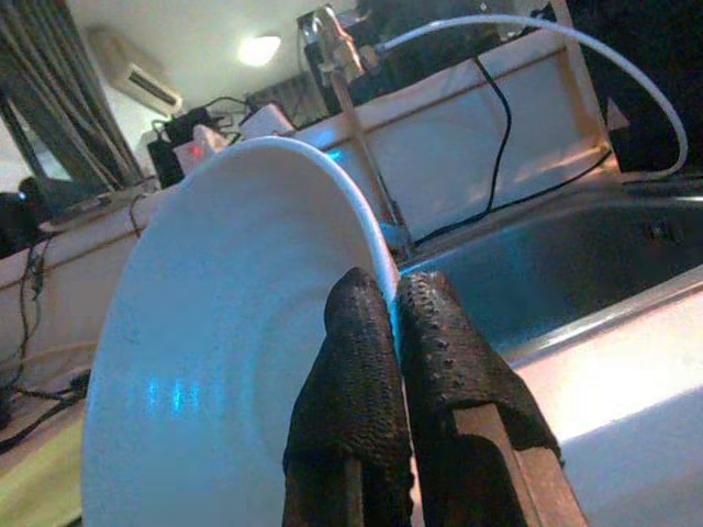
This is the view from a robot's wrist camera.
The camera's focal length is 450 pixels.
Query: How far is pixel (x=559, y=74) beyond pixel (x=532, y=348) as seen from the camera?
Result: 42.1 centimeters
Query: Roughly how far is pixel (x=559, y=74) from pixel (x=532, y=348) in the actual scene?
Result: 57.9 centimeters
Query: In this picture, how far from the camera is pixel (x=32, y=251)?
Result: 65.8 centimeters
